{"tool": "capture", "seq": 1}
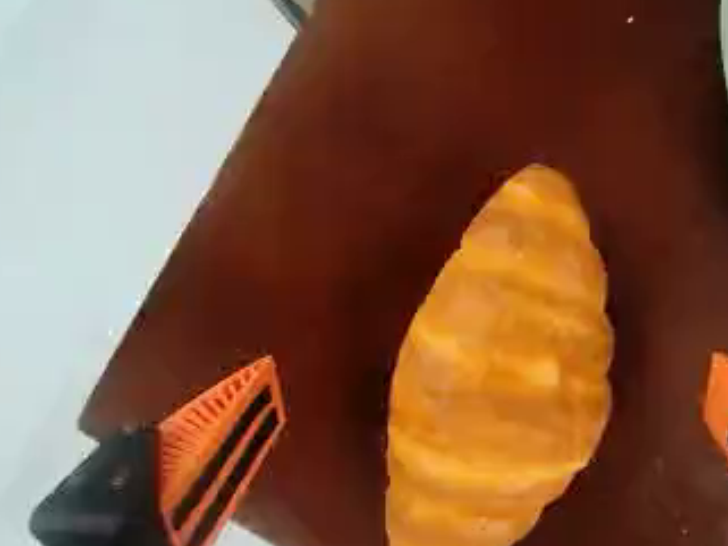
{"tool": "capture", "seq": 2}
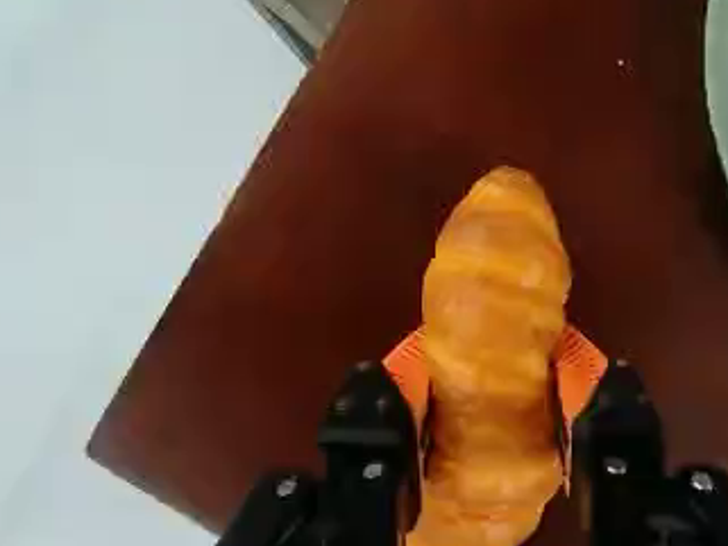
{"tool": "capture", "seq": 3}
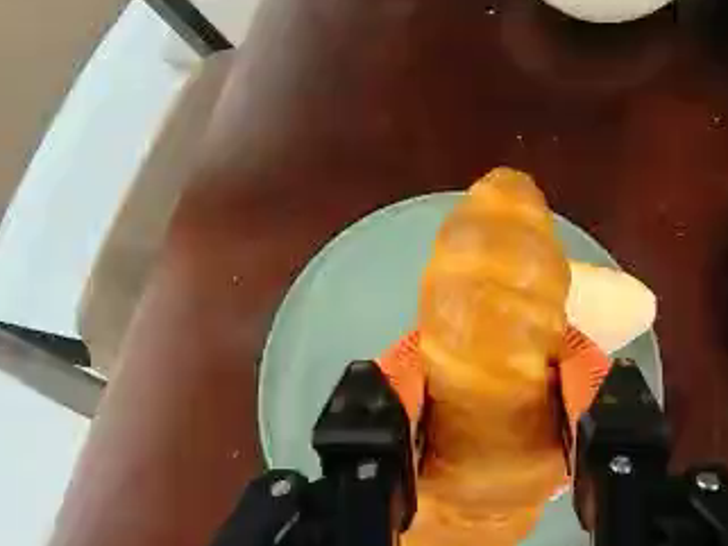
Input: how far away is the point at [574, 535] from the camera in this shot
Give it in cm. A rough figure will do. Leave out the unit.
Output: 31
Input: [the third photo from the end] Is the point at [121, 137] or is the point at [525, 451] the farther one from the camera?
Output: point at [121, 137]
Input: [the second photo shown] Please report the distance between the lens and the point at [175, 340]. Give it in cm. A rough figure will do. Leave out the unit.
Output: 23
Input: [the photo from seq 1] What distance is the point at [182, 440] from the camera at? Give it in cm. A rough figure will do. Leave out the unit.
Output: 15
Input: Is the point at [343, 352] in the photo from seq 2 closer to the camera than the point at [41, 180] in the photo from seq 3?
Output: Yes.
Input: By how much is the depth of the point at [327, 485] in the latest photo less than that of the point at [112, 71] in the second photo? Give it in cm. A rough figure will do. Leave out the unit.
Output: 92
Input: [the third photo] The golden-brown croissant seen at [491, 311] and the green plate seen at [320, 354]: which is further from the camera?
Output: green plate
